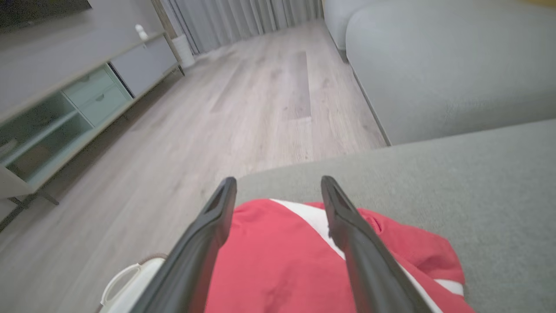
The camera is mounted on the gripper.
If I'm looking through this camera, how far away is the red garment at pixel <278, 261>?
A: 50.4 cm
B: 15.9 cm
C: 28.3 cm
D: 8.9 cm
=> B: 15.9 cm
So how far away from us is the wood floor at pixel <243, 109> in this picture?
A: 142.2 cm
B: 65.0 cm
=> A: 142.2 cm
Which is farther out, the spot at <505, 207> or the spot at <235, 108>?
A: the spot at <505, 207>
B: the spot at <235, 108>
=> B: the spot at <235, 108>
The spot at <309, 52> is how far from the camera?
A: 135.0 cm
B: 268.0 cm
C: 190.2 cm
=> C: 190.2 cm
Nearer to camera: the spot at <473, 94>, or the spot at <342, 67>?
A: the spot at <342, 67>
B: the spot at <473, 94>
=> B: the spot at <473, 94>
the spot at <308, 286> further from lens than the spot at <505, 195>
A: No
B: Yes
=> A: No
